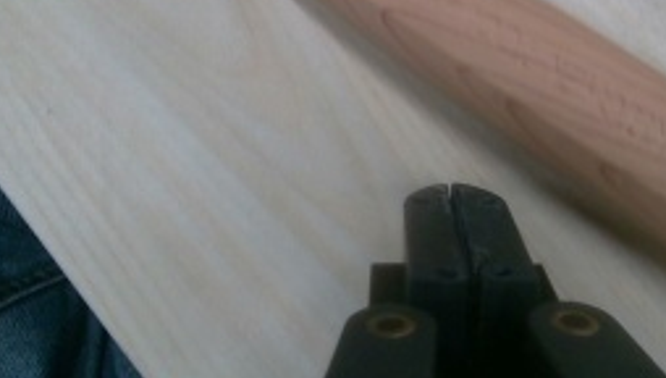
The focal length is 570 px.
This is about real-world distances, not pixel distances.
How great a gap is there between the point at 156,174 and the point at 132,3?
0.037 m

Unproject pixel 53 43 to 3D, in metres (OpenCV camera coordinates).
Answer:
(-0.061, -0.032, 0.133)

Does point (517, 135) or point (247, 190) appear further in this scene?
point (247, 190)

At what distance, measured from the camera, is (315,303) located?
0.122m

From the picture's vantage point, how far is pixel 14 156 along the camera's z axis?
13.7cm

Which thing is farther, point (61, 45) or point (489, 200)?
point (61, 45)

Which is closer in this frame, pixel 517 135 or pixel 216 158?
pixel 517 135

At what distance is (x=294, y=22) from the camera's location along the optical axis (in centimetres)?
12.0

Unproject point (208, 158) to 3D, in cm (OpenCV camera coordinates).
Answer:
(-2.6, -0.6, 12.6)

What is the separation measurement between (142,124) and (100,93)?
0.039 feet

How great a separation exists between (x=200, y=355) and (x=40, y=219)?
4.8cm

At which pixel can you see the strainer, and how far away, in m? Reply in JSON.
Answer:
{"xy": [578, 98], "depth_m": 0.090}

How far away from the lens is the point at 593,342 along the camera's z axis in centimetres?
6.3

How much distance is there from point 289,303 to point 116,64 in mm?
64

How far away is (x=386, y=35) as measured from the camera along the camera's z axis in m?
0.103

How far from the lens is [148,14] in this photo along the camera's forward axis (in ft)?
0.419

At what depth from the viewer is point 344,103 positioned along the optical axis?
118 mm

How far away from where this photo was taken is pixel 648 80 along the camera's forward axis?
0.293ft
